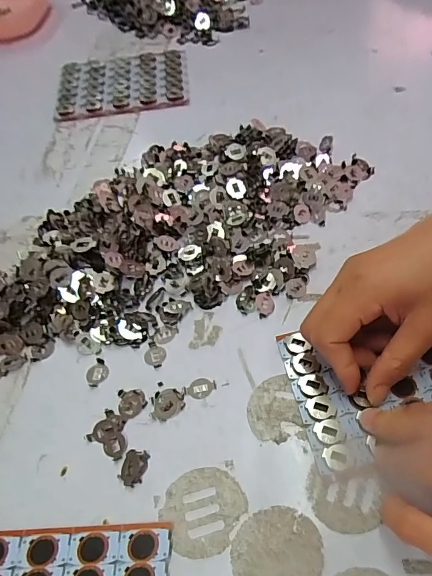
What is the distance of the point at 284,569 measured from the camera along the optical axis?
0.188 metres

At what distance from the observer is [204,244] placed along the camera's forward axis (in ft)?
1.209

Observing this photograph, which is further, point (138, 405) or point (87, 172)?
point (87, 172)

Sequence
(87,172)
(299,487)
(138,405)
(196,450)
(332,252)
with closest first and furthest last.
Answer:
1. (299,487)
2. (196,450)
3. (138,405)
4. (332,252)
5. (87,172)

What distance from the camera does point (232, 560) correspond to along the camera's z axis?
199mm

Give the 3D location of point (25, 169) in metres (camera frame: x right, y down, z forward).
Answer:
(-0.178, -0.097, 0.498)

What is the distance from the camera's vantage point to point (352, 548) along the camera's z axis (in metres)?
0.187

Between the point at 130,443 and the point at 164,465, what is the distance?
30 mm

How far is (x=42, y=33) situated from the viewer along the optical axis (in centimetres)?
71.4

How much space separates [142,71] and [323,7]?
27.9 cm

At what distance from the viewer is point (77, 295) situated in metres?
0.354

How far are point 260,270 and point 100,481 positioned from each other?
197mm

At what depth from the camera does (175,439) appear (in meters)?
0.260

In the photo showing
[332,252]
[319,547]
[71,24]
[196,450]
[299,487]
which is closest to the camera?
[319,547]

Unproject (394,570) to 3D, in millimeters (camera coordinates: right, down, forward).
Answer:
(99, 158, 174)

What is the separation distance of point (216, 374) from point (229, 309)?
5.9 cm

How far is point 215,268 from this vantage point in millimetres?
348

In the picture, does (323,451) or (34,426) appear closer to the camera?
(323,451)

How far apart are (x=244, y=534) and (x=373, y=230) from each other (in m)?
0.272

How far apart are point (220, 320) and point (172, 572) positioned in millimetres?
182

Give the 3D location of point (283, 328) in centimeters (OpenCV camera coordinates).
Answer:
(5.4, 3.6, 30.3)

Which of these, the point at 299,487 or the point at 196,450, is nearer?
the point at 299,487

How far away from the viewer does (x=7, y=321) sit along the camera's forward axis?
13.74 inches
